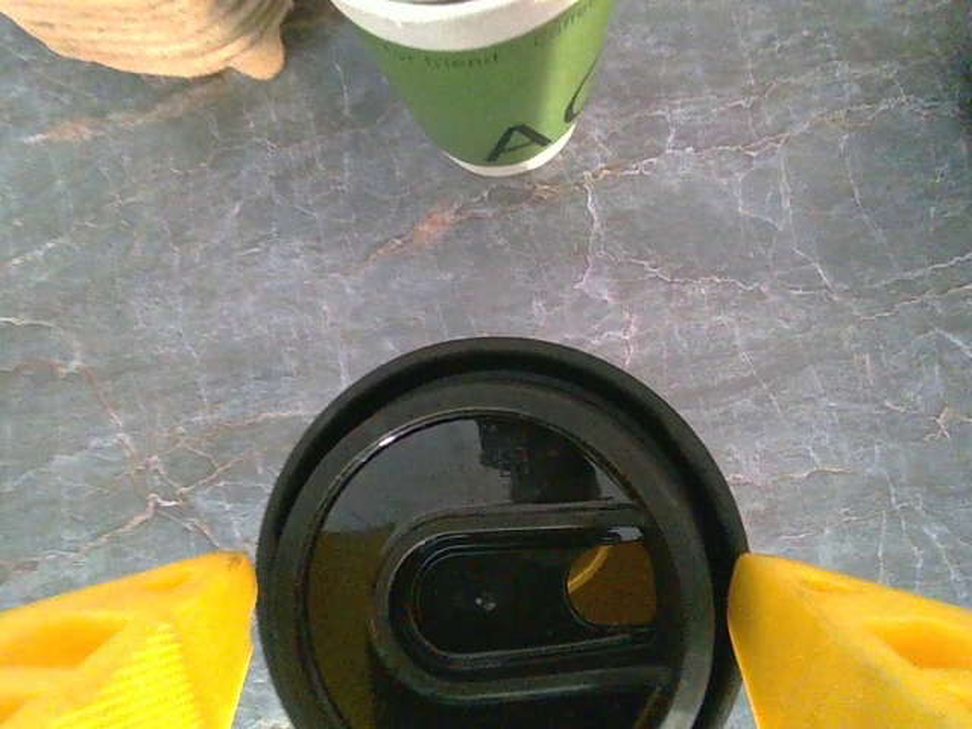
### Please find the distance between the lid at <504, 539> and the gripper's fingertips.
Around 7 mm.

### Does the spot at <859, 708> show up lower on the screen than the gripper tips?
Yes.

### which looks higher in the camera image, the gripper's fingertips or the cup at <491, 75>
The cup at <491, 75>.

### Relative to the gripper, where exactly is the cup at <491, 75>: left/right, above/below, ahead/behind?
Left 1 mm, up 72 mm, forward 94 mm.

